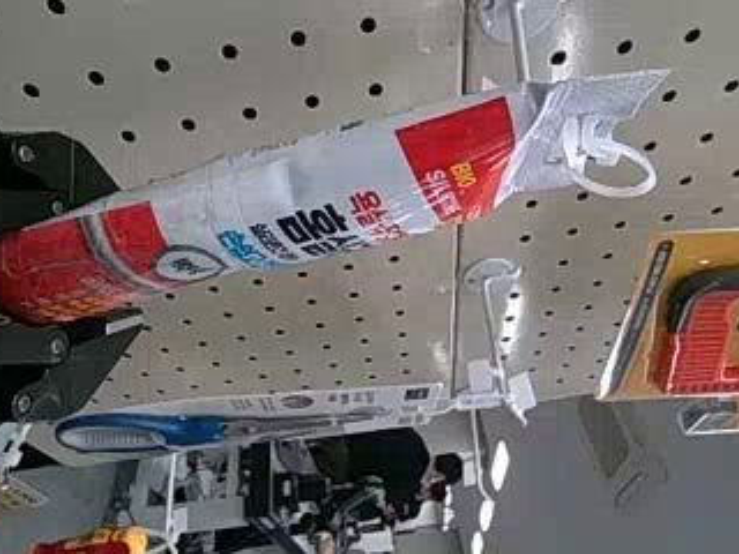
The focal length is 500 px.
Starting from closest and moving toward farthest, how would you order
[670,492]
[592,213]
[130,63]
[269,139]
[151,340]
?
[130,63] → [269,139] → [592,213] → [151,340] → [670,492]

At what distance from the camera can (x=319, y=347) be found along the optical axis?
0.38m

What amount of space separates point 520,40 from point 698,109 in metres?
0.11

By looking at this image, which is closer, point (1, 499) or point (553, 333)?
point (1, 499)

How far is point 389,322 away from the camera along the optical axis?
36.6 centimetres

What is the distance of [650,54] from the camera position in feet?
0.74

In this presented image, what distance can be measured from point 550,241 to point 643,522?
9.807ft

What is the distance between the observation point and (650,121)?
255mm

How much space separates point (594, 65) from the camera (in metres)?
0.23

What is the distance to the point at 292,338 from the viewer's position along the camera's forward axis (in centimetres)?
36.9

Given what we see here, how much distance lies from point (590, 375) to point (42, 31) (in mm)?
467

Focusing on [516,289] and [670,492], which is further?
[670,492]

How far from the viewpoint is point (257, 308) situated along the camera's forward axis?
338mm

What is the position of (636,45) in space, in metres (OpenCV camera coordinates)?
(0.117, -0.102, 0.223)

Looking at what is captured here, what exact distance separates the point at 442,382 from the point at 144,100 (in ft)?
1.07

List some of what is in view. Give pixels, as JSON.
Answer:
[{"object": "white-and-red soft plastic tube", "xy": [317, 197]}]

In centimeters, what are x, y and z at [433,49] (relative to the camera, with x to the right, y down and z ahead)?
(2.7, -9.9, 21.7)

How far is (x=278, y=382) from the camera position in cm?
41.5
